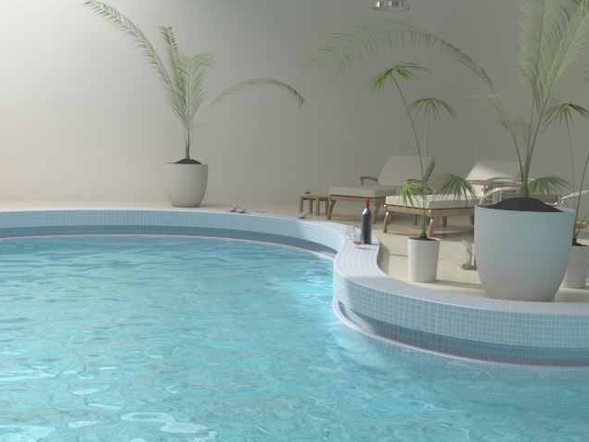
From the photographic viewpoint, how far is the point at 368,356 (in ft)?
16.6

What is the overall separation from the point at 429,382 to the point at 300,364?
0.77 m

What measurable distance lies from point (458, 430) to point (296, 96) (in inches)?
406

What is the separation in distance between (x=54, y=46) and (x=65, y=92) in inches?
27.8

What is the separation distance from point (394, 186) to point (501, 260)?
6196 millimetres

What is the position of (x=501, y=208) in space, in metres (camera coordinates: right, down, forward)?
(1.39, -0.09, 5.52)

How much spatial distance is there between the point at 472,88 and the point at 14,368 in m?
11.6

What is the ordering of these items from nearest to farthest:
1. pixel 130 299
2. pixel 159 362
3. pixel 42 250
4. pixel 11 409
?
pixel 11 409
pixel 159 362
pixel 130 299
pixel 42 250

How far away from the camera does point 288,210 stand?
1206 cm

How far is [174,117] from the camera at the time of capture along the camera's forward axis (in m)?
13.1

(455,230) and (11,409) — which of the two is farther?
(455,230)

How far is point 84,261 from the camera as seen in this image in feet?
27.5

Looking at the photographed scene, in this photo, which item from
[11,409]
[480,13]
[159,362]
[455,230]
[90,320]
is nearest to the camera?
[11,409]

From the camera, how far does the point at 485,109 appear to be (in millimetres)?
14361

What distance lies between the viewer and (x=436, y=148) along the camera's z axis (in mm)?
14499

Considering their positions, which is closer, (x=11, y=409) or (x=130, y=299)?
(x=11, y=409)

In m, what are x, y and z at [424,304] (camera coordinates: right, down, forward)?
(0.82, 0.53, 5.18)

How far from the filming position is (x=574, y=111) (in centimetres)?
1199

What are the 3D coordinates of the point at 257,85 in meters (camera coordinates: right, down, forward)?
(-0.61, -2.24, 13.41)

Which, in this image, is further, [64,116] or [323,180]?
[323,180]

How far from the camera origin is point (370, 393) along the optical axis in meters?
4.31

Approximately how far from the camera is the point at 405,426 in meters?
3.83

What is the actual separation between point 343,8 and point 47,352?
1010cm
